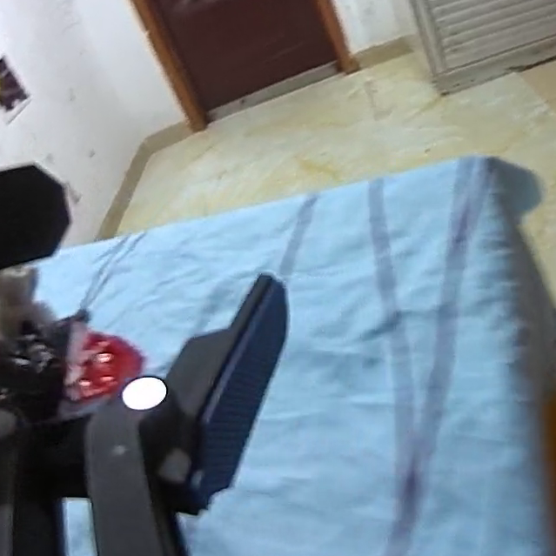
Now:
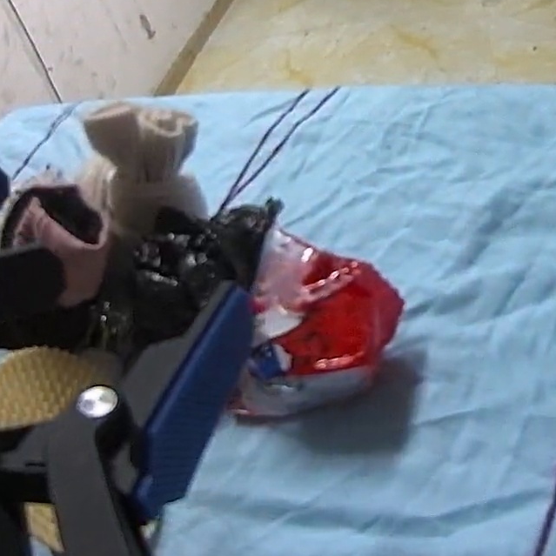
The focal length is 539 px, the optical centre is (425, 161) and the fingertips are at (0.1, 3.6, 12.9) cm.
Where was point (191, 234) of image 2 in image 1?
[37, 333]
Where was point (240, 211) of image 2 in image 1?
[68, 319]
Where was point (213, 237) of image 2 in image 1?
[46, 335]
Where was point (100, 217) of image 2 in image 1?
out of view
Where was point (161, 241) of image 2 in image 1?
[20, 339]
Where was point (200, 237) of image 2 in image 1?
[41, 335]
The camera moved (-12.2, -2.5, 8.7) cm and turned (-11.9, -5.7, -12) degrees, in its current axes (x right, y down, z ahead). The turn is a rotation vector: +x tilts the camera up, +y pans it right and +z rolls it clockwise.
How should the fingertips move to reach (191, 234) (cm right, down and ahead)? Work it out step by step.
Same point in image 1: (37, 333)
Lens distortion: too large to triangulate
Estimated depth ≈ 17.5 cm
Right of the camera ≈ -8.2 cm
Down from the camera ≈ 2.6 cm
From the fingertips = (right, down, depth) - fingertips = (-8.2, 2.6, 17.5) - (0.1, 3.6, 12.9) = (-8.3, -1.0, 4.6) cm
Would closing now pinch that exact spot? no
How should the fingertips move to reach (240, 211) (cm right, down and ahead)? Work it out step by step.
Same point in image 1: (68, 319)
Lens distortion: too large to triangulate
Estimated depth ≈ 19.5 cm
Right of the camera ≈ -7.0 cm
Down from the camera ≈ 1.9 cm
From the fingertips = (right, down, depth) - fingertips = (-7.0, 1.9, 19.5) - (0.1, 3.6, 12.9) = (-7.1, -1.7, 6.6) cm
Would closing now pinch that exact spot? no
